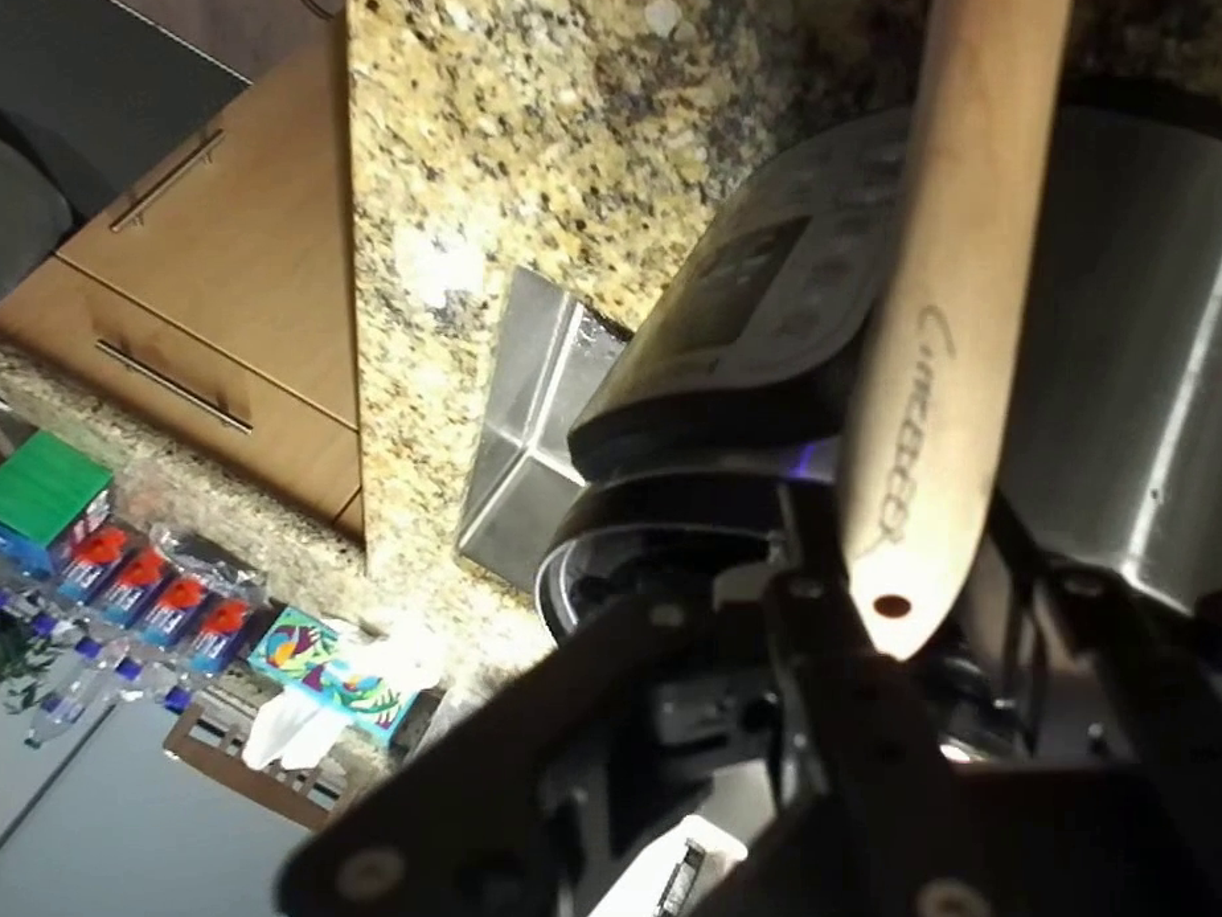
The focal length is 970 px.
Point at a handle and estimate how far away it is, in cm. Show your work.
Location: (118, 355)
Endpoints: (95, 341), (250, 432)
Span in the image = √((250 - 95)² + (432 - 341)²) = 180 px
Real span ≈ 20.9 cm
Depth = focal length × real span / span in the image = 970 × 20.9 / 180 = 112.6 cm
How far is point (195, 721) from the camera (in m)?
2.309
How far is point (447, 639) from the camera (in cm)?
117.6
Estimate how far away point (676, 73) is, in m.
0.359
